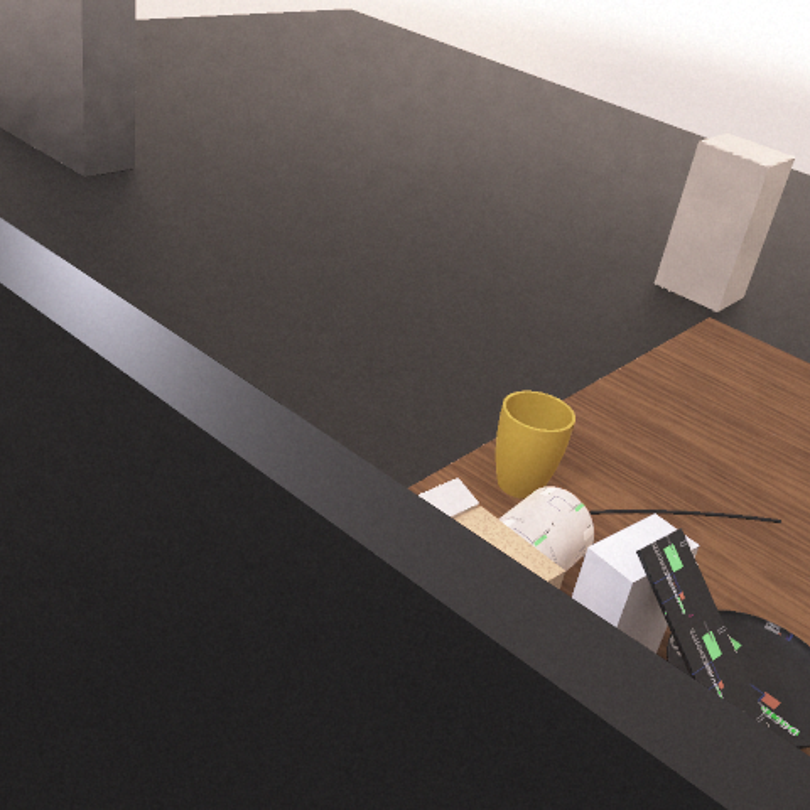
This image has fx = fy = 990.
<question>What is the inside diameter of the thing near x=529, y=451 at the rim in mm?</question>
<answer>67 millimeters</answer>
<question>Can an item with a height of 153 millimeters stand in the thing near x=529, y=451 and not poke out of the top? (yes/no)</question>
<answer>no</answer>
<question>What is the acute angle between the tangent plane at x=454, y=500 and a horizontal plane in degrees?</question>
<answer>17 degrees</answer>
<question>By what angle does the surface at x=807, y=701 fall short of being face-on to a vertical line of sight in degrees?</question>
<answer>0 degrees</answer>
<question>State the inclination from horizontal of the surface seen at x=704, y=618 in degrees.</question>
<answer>40 degrees</answer>
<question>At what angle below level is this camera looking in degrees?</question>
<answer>32 degrees</answer>
